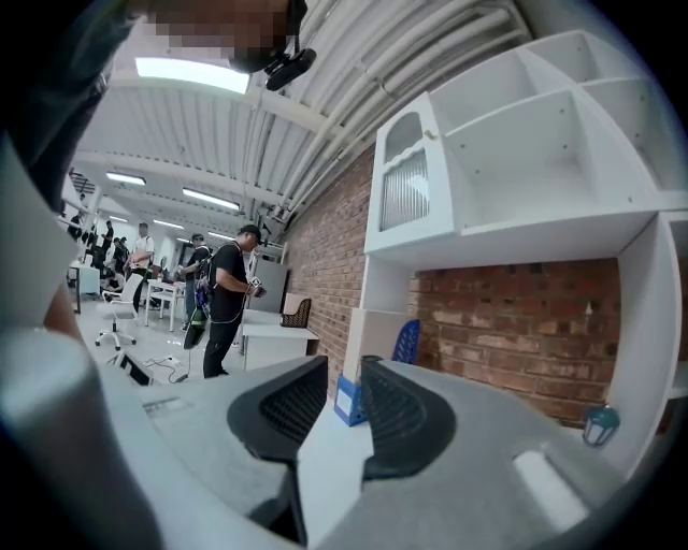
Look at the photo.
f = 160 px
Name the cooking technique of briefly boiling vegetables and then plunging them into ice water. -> Blanching
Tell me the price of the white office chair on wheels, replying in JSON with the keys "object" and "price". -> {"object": "white office chair on wheels", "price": "can't tell from the photo"}
Is the spot at (245, 164) further back in the scene than the spot at (319, 314)? -> Yes
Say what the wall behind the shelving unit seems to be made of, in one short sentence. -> It seems to be made of reddish-brown bricks.
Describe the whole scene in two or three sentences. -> A wide-angle view shows a large, bright indoor space with white desks, long ceiling lights and exposed pipes overhead. Several people are standing in the background on the left, while a white shelving unit fills the right side. Two dark gripper fingers reach in from the bottom, near a small blue and white object.
How far does the spot at (317, 272) lie from the point of view of this shot? -> Approximately 5.4 feet
So which is further, the spot at (459, 341) or the spot at (347, 334)? -> The spot at (347, 334)
Checking: how far is the spot at pixel (349, 400) from my camera right now? -> Approximately 1.2 feet
